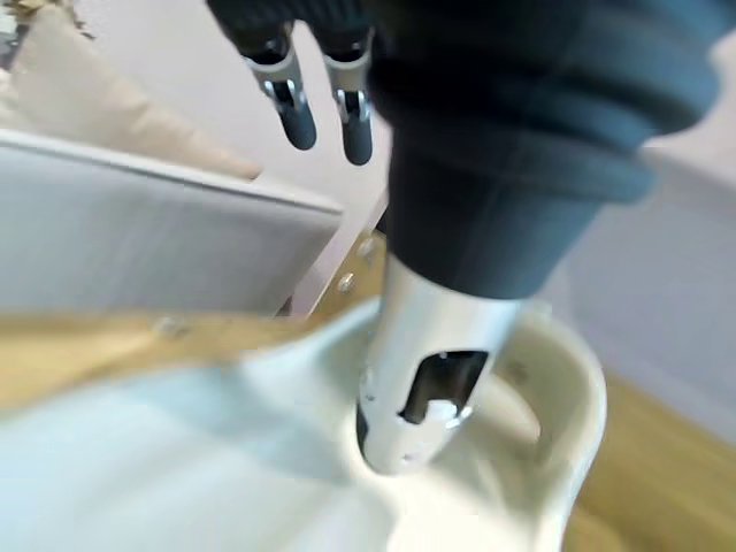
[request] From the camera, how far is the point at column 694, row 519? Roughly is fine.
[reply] 18 cm.
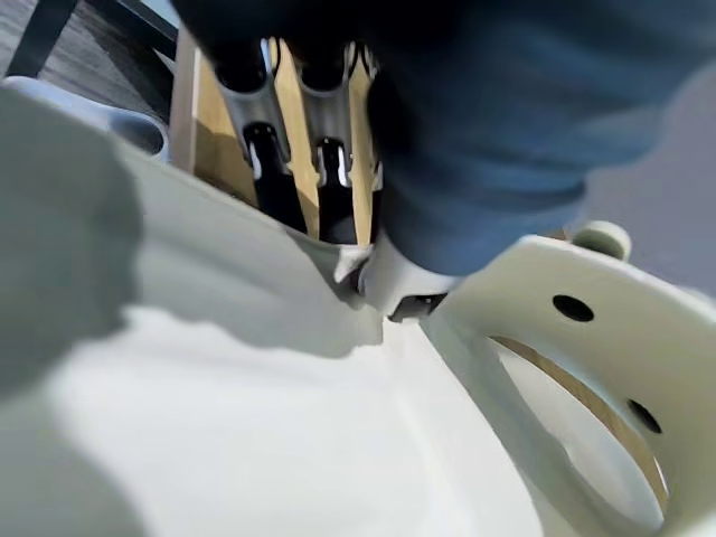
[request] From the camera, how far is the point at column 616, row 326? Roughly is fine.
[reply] 14 cm.
